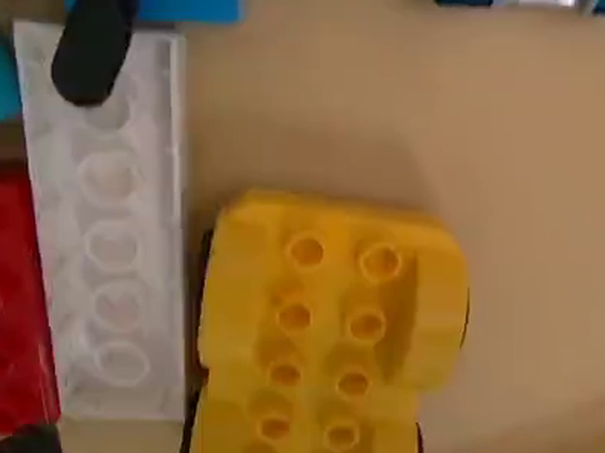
Question: Give me the in-plane correction for aiming the gripper at the white brick near x=113, y=231. Answer in a sentence.
Answer: The horizontal and vertical correction to target the white brick near x=113, y=231 is 5.3 cm left and 1.3 cm up.

Question: How far in front of the end effector tip, along its axis, is the white brick near x=113, y=231? Answer in a sentence.
Answer: The forward offset of the white brick near x=113, y=231 from the gripper's fingertips along the gripper's pointing direction is 5.3 cm.

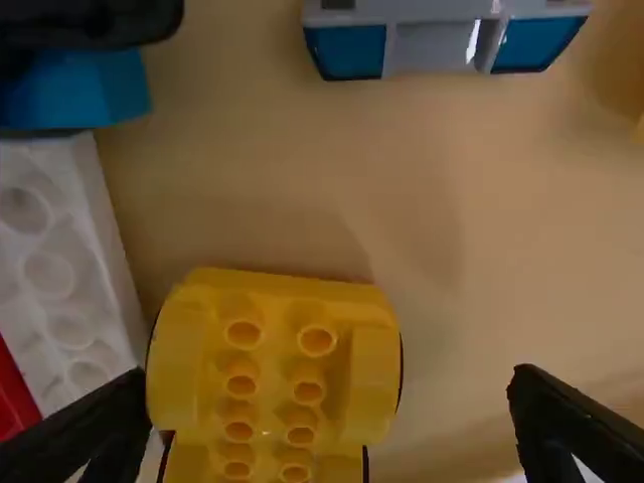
Question: Give me the in-plane correction for aiming the gripper at the white studded block near x=68, y=267. Answer in a sentence.
Answer: The horizontal and vertical correction to target the white studded block near x=68, y=267 is 6.3 cm left and 2.7 cm up.

Question: How far in front of the end effector tip, along its axis, is the white studded block near x=68, y=267? Answer in a sentence.
Answer: The forward offset of the white studded block near x=68, y=267 from the gripper's fingertips along the gripper's pointing direction is 1.2 cm.

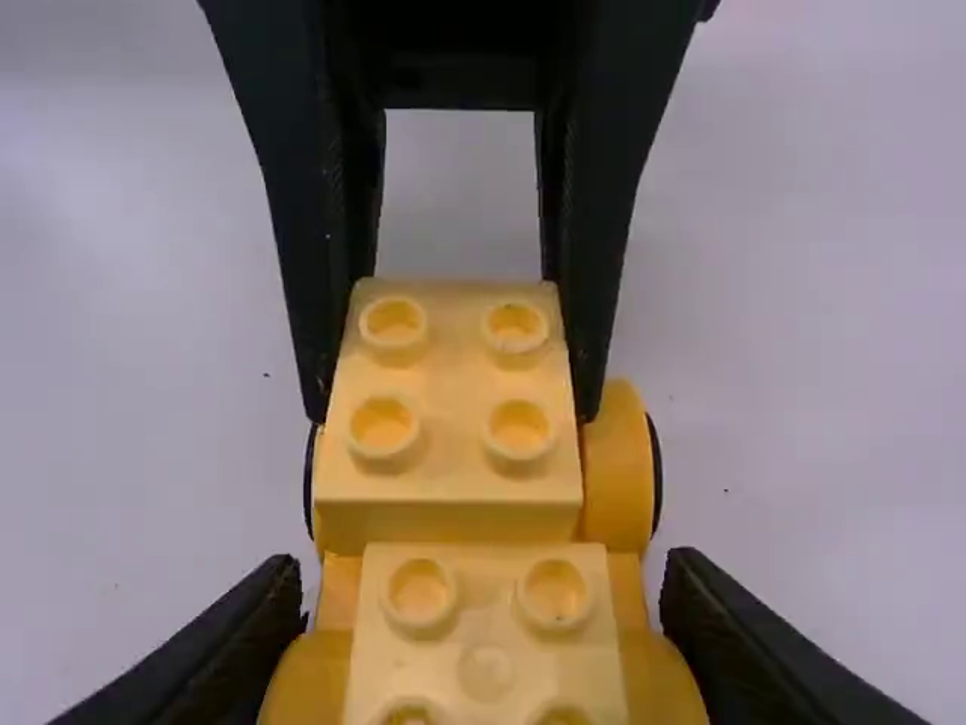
Question: Give me the in-plane correction for aiming the gripper at the raised studded block near x=444, y=453. Answer in a sentence.
Answer: The horizontal and vertical correction to target the raised studded block near x=444, y=453 is 0.6 cm left and 3.1 cm up.

